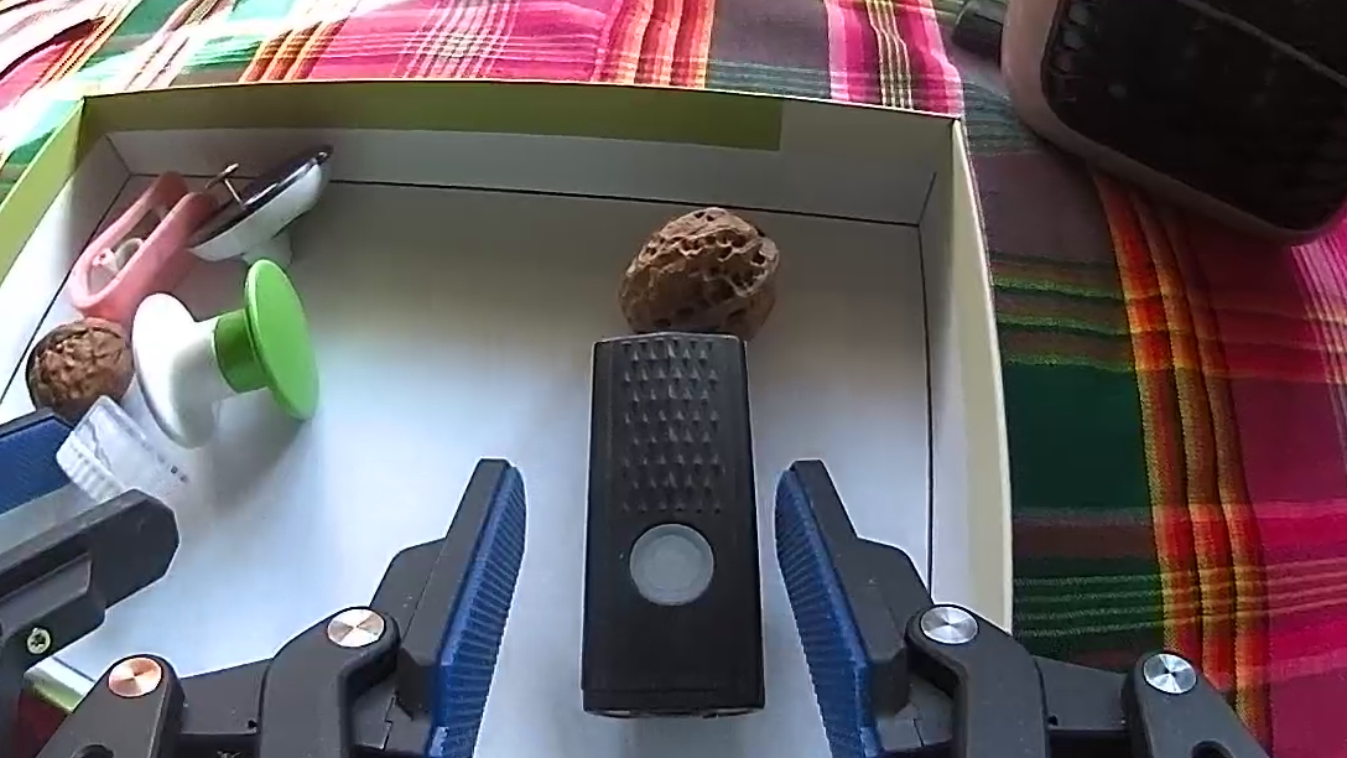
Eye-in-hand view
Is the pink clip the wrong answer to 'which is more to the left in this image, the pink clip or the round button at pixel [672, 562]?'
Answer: No
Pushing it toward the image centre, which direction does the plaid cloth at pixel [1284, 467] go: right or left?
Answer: Left
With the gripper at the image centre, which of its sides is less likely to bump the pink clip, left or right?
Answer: Right
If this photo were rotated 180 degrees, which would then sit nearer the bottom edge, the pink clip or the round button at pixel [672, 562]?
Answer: The pink clip
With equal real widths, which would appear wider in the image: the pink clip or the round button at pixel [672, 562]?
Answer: The round button
